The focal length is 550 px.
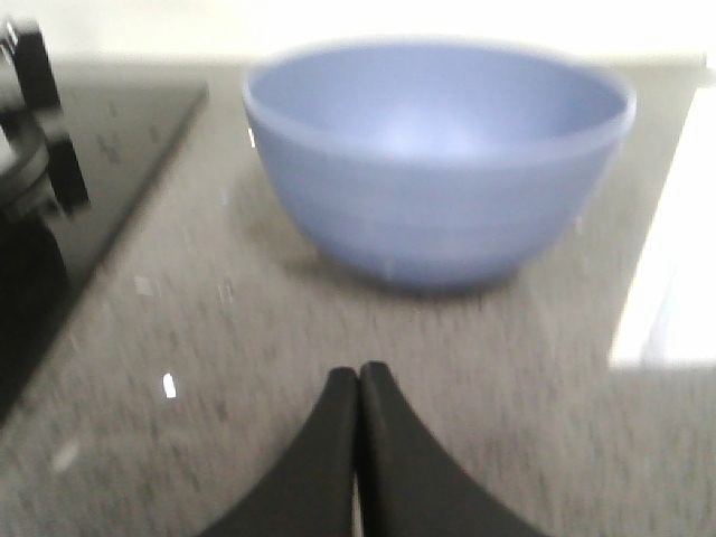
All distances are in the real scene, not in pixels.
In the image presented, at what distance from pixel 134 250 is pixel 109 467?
4.76 inches

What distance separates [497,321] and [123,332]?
0.144 m

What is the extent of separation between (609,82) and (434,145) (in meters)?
0.092

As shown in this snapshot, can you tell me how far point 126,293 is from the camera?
22.8 cm

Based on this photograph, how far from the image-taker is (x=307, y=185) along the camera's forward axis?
185 mm

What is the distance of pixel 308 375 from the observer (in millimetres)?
191

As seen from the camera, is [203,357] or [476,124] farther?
[476,124]

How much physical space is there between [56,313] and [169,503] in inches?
3.83

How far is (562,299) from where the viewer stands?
230 mm

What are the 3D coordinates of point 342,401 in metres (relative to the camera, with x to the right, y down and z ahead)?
(-0.003, 0.025, 0.095)

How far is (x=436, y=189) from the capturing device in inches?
6.46

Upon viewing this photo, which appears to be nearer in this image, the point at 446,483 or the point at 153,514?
the point at 446,483

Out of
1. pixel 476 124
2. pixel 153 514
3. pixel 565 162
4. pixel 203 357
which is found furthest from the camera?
pixel 476 124

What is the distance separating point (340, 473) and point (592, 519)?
10.7cm

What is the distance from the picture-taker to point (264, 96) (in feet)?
0.776

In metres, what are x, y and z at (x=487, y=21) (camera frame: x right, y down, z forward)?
(0.125, -0.235, 0.550)

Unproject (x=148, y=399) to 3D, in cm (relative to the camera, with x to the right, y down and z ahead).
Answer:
(-7.0, 4.7, 18.0)

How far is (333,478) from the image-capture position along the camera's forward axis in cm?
7.3

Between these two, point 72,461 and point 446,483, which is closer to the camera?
point 446,483

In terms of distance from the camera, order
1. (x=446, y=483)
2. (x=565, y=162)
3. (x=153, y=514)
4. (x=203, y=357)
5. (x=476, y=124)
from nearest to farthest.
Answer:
1. (x=446, y=483)
2. (x=153, y=514)
3. (x=565, y=162)
4. (x=203, y=357)
5. (x=476, y=124)

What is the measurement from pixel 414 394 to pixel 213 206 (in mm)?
164

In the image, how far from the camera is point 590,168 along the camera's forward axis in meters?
0.179

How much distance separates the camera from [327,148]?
16.7 centimetres
